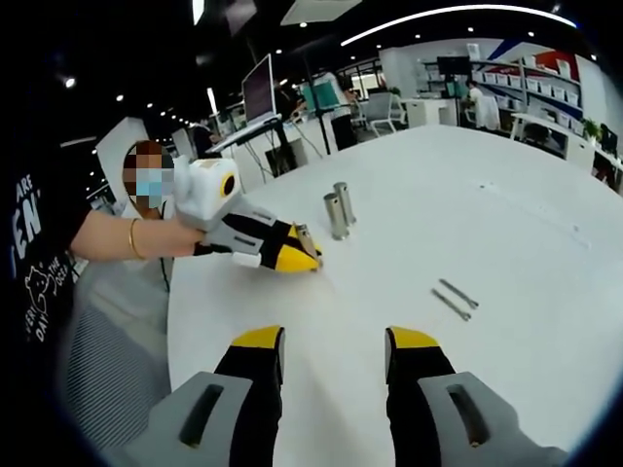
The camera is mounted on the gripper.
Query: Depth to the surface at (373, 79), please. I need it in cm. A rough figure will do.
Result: That's 410 centimeters.
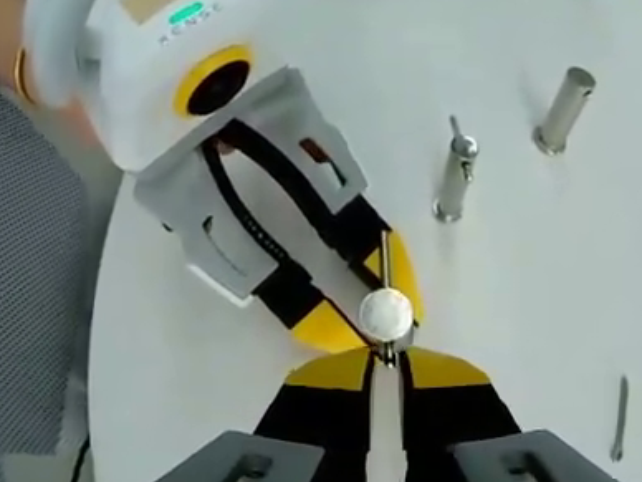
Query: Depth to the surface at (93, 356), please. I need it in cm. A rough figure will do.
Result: That's 20 centimeters.
